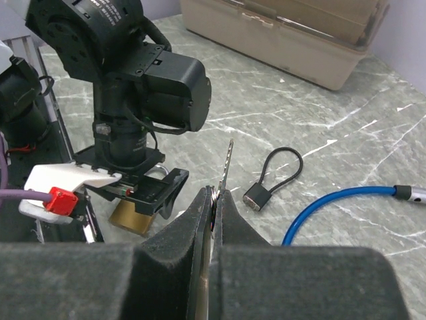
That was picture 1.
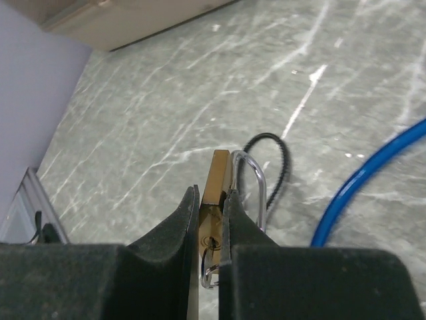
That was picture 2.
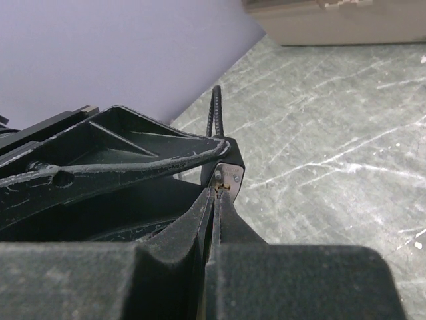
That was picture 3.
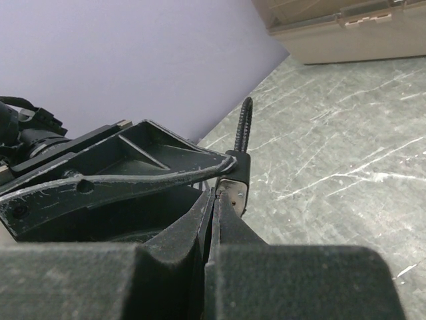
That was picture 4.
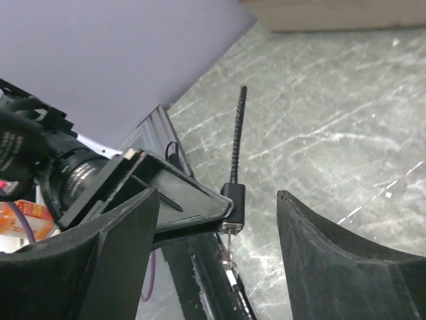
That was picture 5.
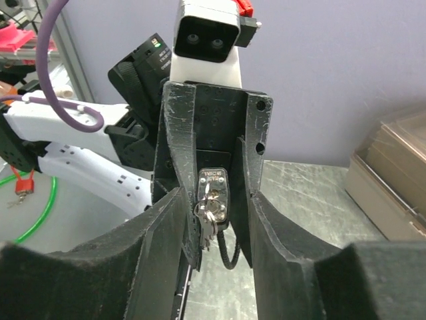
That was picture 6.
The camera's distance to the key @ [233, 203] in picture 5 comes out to 21.0 cm.
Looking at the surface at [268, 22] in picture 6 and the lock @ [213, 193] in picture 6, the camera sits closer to the lock @ [213, 193] in picture 6.
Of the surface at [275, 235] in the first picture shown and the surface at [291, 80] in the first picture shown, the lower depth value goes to the surface at [275, 235] in the first picture shown.
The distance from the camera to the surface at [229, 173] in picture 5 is 56.8 cm.
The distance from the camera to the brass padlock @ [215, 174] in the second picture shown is 15.2 cm.
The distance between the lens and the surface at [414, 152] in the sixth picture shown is 47.4 cm.
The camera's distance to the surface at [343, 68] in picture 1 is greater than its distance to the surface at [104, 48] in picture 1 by 30.8 cm.
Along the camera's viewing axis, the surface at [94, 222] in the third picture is 16.2 cm out.
